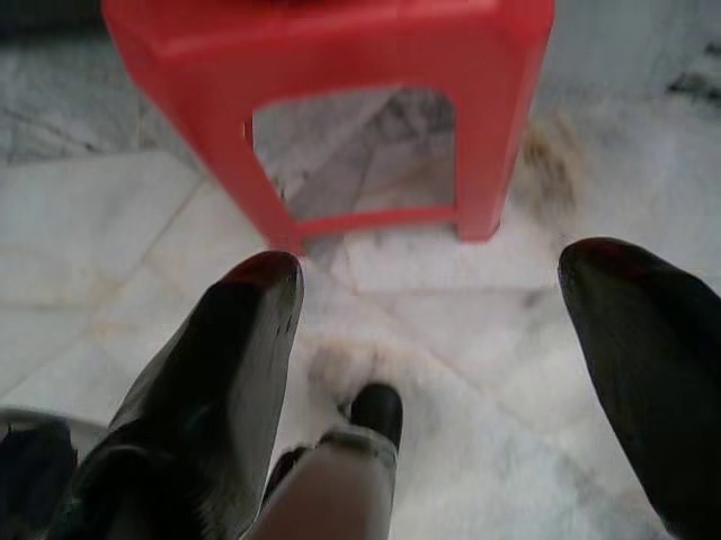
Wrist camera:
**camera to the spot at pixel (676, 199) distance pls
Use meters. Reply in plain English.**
Around 0.628 m.

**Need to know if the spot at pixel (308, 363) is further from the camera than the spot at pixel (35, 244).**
No.

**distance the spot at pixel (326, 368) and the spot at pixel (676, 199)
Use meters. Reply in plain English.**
The distance is about 0.538 m.

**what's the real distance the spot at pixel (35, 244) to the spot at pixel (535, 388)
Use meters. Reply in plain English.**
About 0.814 m.

